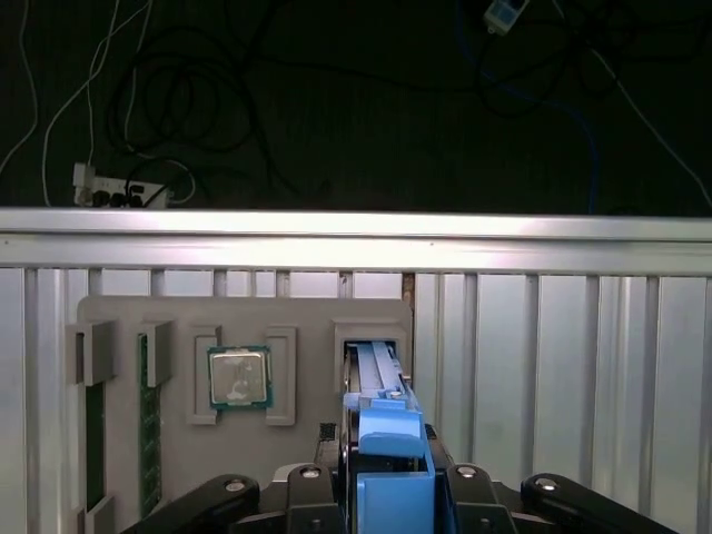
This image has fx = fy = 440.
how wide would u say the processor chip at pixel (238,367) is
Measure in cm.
About 3.5 cm

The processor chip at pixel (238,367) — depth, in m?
About 0.260 m

